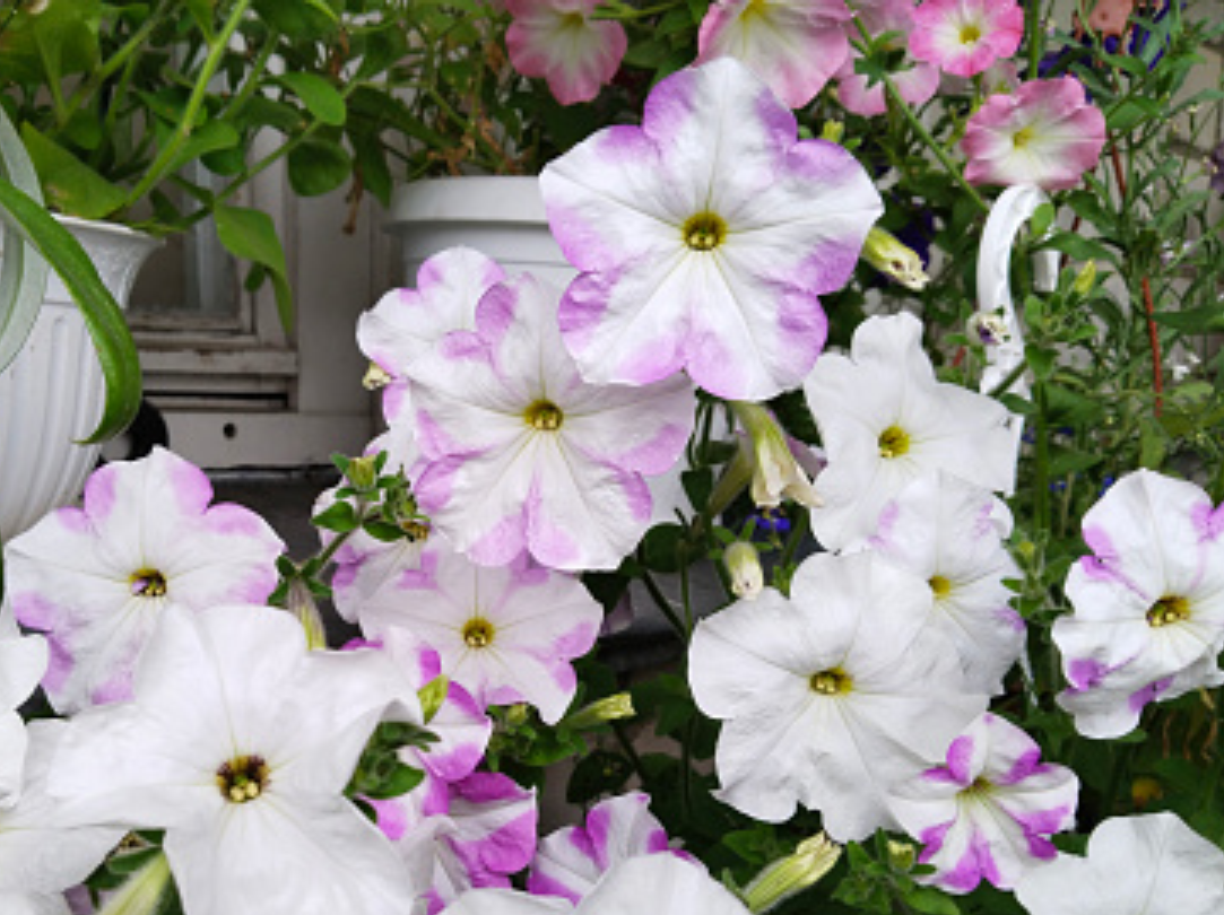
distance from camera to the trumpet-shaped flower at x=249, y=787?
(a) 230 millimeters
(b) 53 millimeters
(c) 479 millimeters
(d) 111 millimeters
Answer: (c)
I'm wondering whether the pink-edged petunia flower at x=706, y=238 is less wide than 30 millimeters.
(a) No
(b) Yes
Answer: (a)
